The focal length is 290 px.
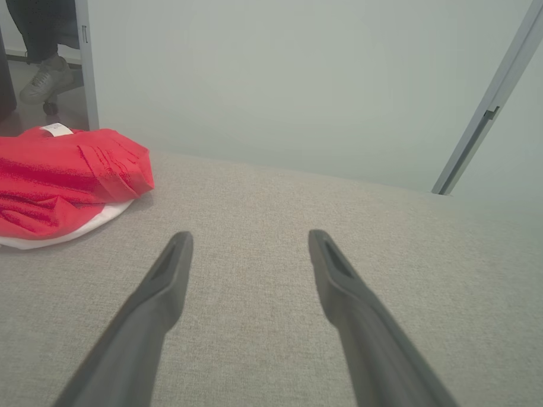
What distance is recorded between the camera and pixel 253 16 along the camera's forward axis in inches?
25.38

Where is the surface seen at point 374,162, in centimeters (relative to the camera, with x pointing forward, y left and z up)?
(83.8, -28.7, 11.4)

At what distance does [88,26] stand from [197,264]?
689 mm

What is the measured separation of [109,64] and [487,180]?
108.2 centimetres

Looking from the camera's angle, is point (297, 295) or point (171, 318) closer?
point (171, 318)

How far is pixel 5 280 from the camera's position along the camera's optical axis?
213mm

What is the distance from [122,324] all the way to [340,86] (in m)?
0.76

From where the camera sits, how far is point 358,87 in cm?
73.3

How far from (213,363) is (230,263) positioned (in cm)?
9.5

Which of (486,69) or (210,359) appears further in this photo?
(486,69)

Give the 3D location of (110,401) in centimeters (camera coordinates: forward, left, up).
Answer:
(5.1, 3.1, -3.8)

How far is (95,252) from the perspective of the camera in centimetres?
25.3

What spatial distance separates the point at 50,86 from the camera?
148.6cm

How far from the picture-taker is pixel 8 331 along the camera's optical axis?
183 mm

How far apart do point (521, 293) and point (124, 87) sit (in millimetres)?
845

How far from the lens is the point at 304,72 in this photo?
2.328 feet

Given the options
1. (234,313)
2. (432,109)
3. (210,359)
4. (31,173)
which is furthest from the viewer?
(432,109)

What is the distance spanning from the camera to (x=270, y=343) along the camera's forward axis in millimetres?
216

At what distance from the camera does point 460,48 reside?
69.7 cm

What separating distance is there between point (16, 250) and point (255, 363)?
23.0 centimetres

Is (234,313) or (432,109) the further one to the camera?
(432,109)

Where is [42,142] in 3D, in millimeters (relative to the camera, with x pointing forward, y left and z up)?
(298, 246, 66)

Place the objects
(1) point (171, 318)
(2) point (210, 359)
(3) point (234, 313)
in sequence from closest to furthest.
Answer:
1. (1) point (171, 318)
2. (2) point (210, 359)
3. (3) point (234, 313)
